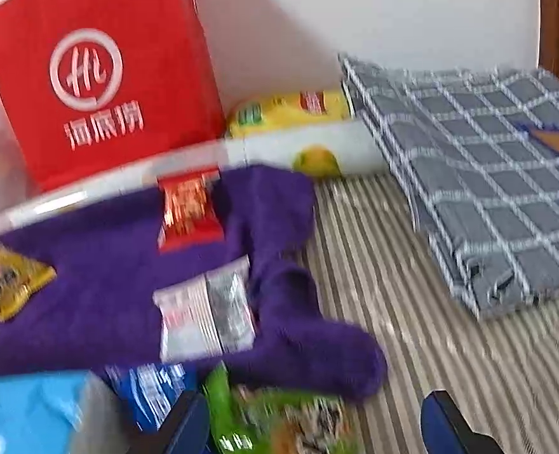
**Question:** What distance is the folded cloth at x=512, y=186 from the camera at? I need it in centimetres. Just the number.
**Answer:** 26.6

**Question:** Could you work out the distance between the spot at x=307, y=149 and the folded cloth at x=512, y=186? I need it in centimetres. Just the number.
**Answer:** 17.8

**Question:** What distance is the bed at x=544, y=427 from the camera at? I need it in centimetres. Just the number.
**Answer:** 14.3

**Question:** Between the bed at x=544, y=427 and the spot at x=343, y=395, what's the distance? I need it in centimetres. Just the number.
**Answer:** 10.9

